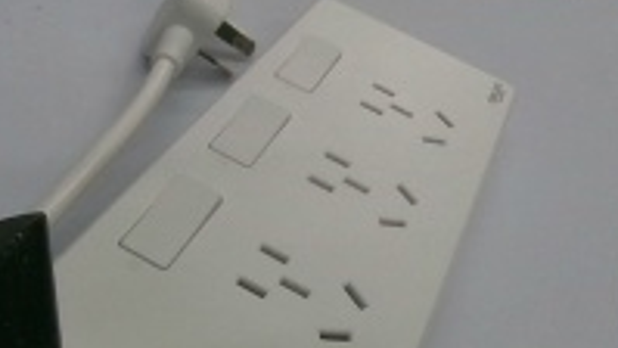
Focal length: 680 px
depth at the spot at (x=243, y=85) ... 21.9cm
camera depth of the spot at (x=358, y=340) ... 16.3cm
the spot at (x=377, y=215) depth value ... 19.4cm
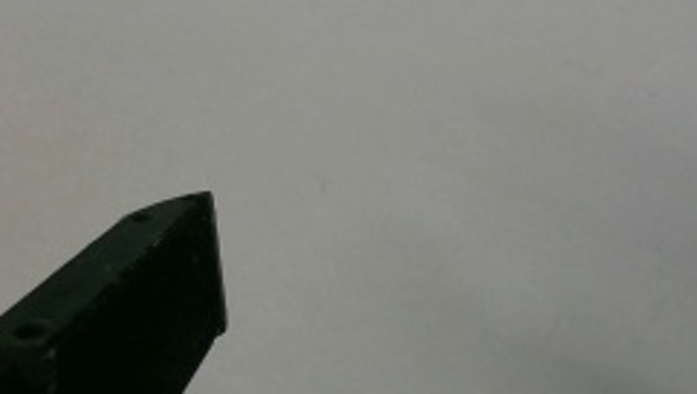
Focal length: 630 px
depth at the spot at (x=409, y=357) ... 14.9cm
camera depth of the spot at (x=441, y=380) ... 14.3cm
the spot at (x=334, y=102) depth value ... 20.8cm
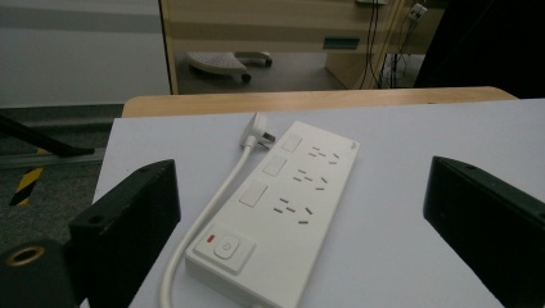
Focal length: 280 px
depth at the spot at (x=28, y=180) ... 104.6cm
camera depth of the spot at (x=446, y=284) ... 22.9cm
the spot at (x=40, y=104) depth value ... 126.9cm
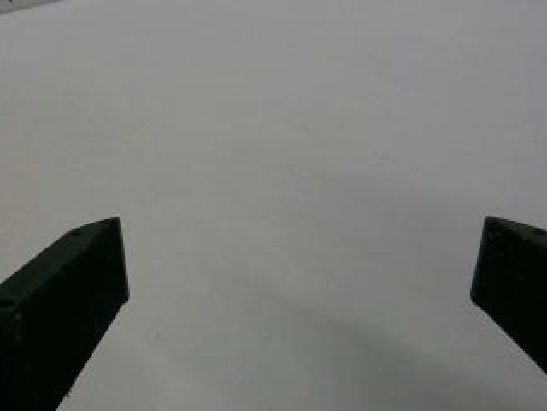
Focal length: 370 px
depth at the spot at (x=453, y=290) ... 14.4cm
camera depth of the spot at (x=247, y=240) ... 16.6cm
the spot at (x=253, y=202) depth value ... 17.9cm
